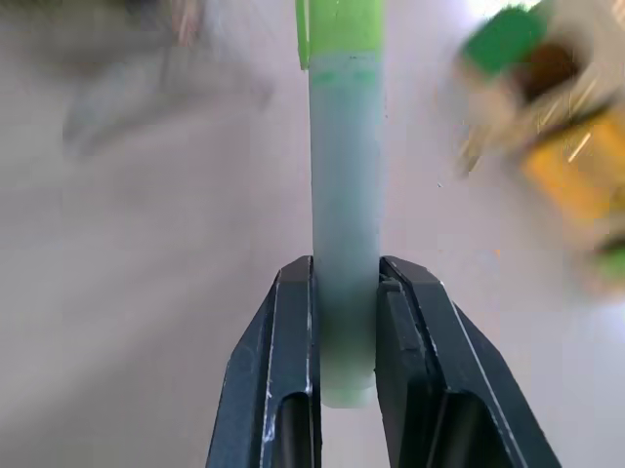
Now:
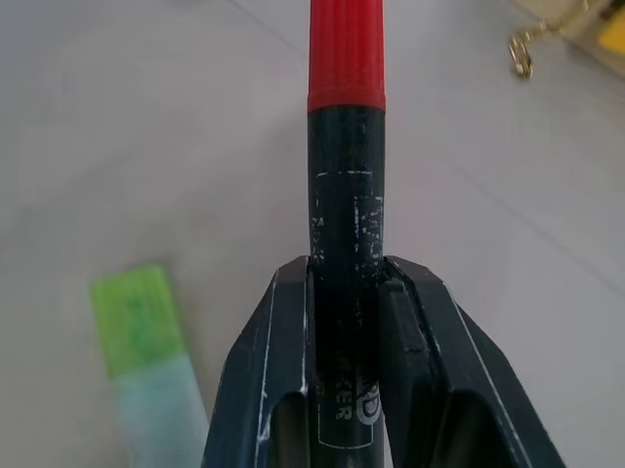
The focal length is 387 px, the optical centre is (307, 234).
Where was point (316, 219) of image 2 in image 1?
moved
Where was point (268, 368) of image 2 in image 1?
on the gripper
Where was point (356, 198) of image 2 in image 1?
moved
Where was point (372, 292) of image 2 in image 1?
on the gripper
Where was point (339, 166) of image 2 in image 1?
moved
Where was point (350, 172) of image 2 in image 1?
moved
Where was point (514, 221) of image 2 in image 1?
hidden
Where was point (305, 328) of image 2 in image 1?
on the gripper
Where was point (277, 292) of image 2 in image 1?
on the gripper
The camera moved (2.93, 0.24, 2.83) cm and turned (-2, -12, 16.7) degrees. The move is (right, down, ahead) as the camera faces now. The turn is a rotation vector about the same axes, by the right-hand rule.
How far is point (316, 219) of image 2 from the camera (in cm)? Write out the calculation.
Match in image 1: it moved, so can't triangulate
Depth by eye ≈ 8.3 cm
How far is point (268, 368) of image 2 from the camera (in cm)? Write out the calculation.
Match in image 1: it moves with the camera, so can't triangulate
Depth by eye ≈ 6.0 cm
